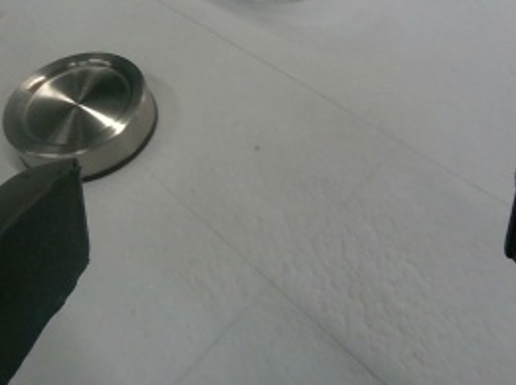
how far away is the lid at (80, 111) from the camera in this shot
A) 34.1cm B) 20.9cm C) 12.8cm D) 55.6cm
-> B)
How far should the jaws open to grab the lid at (80, 111)?
A) 14.4cm B) 3.1cm C) 6.7cm
-> C)
